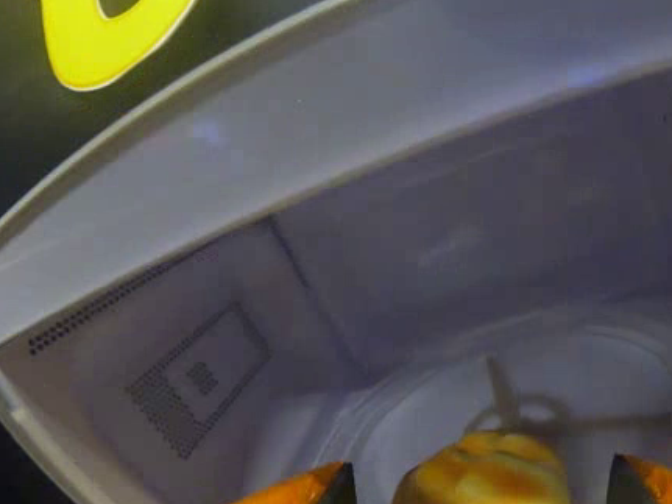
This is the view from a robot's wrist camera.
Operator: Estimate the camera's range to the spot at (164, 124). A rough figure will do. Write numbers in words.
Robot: Ninety-one millimetres.
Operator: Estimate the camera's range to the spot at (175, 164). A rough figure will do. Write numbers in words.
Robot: Ninety-four millimetres.
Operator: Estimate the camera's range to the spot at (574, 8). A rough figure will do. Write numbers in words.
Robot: Sixty-three millimetres.
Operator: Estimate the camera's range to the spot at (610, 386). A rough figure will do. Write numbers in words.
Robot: Two hundred twenty millimetres.
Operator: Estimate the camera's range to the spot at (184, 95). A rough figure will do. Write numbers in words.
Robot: Eighty-eight millimetres.
